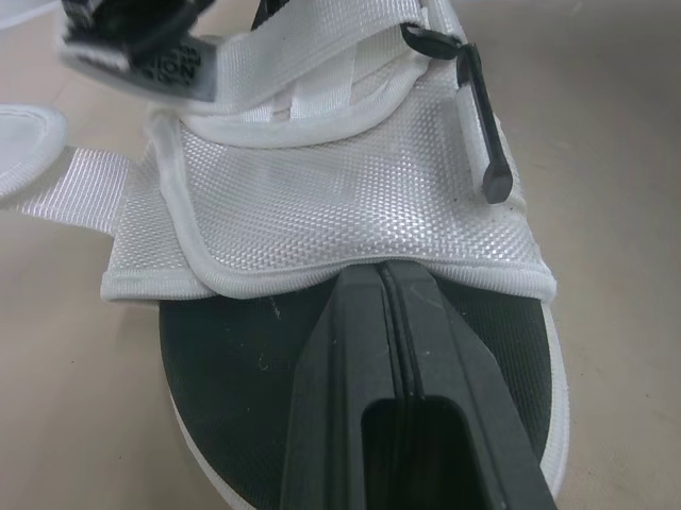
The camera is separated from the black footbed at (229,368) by 10.5 centimeters.
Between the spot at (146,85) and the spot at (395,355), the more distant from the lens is the spot at (146,85).
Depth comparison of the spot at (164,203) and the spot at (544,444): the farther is the spot at (164,203).
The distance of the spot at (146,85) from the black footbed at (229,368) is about 7.7 centimeters.
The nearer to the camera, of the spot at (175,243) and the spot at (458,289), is the spot at (458,289).
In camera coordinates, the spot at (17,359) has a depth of 13.8 centimeters.
